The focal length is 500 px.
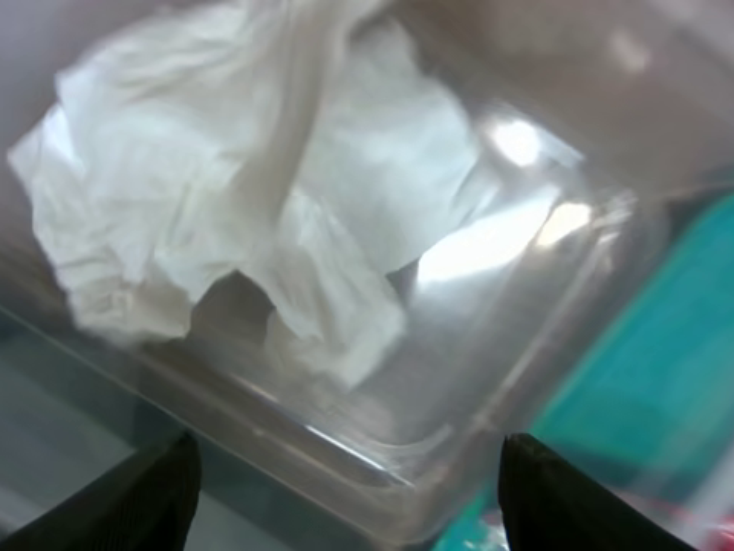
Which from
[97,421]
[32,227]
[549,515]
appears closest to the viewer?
[549,515]

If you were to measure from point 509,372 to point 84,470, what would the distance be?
0.667ft

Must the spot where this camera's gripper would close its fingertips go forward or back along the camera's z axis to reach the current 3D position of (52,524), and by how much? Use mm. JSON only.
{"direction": "back", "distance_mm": 37}

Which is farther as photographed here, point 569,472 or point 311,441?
point 311,441

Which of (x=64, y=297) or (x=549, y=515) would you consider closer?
(x=549, y=515)

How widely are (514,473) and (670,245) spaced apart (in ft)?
0.523

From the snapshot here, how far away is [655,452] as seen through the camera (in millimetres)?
226

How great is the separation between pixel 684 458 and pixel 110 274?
0.260m

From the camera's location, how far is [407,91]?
0.639 feet

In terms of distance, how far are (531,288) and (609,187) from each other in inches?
2.03

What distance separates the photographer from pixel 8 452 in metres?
0.228

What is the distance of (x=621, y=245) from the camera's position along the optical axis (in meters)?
0.209

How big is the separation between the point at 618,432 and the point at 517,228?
10.5 centimetres

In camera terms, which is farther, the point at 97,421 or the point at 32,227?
the point at 97,421

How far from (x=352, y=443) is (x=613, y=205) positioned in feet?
0.500

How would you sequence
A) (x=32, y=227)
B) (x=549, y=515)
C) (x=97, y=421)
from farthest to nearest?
(x=97, y=421) → (x=32, y=227) → (x=549, y=515)

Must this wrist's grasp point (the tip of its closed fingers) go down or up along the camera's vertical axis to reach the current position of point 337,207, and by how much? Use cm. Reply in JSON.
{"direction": "up", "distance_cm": 6.1}

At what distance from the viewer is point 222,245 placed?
0.619ft

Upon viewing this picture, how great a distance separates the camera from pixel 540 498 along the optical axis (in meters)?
0.077

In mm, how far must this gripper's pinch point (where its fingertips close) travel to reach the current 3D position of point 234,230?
116

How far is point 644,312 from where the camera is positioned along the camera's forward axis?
8.33 inches

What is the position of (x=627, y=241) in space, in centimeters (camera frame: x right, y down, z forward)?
(10.8, -1.4, 20.8)

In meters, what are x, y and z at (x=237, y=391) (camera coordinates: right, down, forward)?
(-0.058, 0.052, 0.223)

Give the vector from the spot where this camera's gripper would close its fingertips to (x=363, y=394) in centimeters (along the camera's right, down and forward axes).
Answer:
(0.2, 1.9, 12.7)

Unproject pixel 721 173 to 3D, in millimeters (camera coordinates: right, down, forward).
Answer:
(145, -42, 206)

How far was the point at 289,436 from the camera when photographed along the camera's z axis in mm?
227

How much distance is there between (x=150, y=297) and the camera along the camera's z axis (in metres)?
0.197
